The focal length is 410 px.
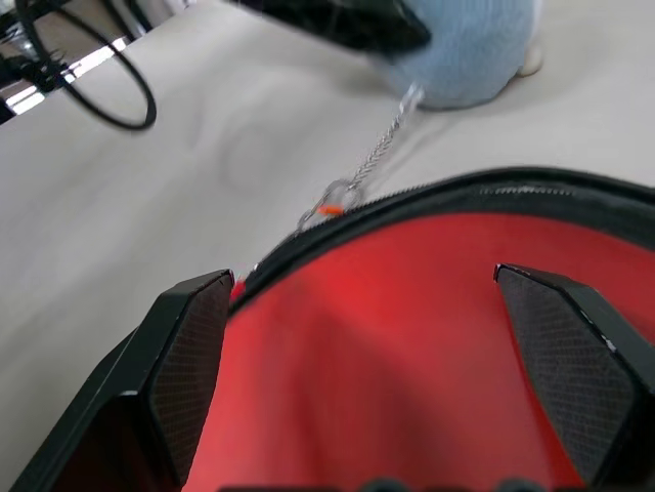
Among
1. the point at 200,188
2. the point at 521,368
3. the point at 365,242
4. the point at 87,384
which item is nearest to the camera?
the point at 87,384

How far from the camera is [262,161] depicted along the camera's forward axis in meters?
0.218

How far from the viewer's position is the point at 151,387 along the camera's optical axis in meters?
0.060

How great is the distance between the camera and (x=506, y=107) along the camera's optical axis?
179mm

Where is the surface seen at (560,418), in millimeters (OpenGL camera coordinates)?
(47, -34, -78)

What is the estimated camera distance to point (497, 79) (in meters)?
0.180

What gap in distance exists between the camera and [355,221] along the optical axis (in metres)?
0.146

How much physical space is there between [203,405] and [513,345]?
0.070 m

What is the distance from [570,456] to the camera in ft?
0.244

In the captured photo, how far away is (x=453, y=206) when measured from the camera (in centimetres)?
14.0

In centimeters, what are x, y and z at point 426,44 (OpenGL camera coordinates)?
(4.6, 8.8, -17.5)

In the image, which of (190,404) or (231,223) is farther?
(231,223)

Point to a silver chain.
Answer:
(374, 165)

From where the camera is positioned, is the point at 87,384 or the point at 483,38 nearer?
the point at 87,384

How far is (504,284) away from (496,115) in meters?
0.110

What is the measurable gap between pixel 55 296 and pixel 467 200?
0.670 ft

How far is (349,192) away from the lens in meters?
0.180
